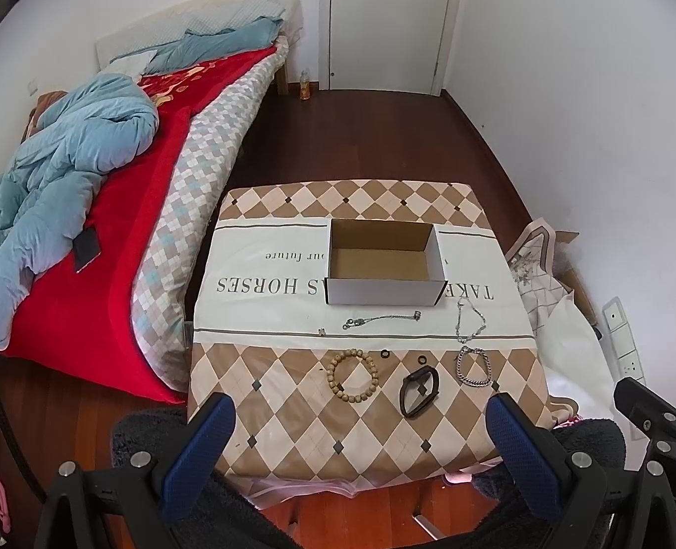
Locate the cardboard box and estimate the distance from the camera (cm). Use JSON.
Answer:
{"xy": [384, 263], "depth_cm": 52.7}

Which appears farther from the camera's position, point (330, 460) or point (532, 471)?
point (330, 460)

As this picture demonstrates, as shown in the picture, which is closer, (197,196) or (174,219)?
(174,219)

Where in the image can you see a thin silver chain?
[381,319]

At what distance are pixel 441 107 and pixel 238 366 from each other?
2.224m

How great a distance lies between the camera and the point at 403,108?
72.94 inches

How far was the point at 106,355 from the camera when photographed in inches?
18.54

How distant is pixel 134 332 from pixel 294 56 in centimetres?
213.3

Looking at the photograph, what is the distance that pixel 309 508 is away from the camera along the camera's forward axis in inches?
24.51

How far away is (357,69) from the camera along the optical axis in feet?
6.193

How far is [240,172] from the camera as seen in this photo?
4.631 ft

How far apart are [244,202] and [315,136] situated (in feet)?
3.776

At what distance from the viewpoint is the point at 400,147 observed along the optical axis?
5.028ft

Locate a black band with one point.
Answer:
(419, 392)

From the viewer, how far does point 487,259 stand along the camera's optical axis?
0.538 meters

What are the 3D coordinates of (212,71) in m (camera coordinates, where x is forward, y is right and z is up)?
(1.162, -0.621, 1.004)

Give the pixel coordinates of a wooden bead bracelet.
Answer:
(353,374)

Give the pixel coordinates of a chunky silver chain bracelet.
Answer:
(473, 367)

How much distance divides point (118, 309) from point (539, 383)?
0.723 metres

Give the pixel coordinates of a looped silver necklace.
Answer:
(471,319)

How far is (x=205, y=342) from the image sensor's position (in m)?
0.443

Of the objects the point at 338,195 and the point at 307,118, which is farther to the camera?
the point at 307,118

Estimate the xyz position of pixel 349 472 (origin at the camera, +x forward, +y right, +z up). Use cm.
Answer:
(33.7, 1.2, -25.6)
